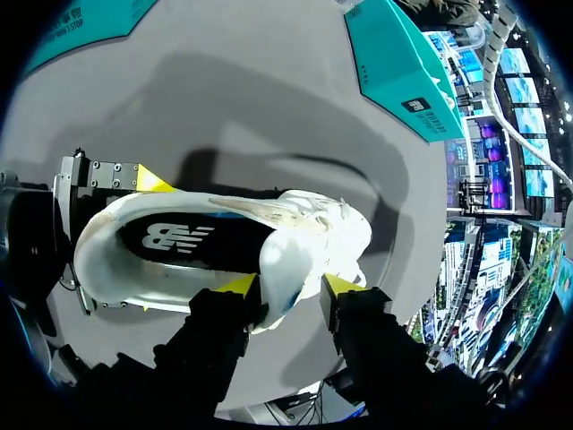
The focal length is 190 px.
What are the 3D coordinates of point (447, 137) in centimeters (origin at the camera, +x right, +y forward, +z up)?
(46.2, 39.1, 20.4)

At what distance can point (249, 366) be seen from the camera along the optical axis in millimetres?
206

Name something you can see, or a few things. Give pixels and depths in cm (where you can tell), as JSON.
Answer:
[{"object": "white tongue", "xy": [291, 260]}, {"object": "dark insole", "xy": [180, 236], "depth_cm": 13.0}]

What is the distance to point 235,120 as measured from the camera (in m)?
0.19

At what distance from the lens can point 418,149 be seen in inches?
16.77

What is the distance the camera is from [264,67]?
0.20 meters

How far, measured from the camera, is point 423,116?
0.32 meters

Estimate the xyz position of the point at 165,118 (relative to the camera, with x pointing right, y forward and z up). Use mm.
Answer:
(-133, 153, 93)

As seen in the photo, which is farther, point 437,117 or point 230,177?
point 437,117

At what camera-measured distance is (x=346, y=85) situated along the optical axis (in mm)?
280

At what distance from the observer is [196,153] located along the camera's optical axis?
175 millimetres

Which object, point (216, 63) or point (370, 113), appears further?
point (370, 113)

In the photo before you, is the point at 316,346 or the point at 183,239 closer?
the point at 183,239

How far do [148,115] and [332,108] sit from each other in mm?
254

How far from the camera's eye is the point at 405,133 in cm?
38.3

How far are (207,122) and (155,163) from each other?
0.07m

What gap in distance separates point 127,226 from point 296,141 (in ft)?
0.68

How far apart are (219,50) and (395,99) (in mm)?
322
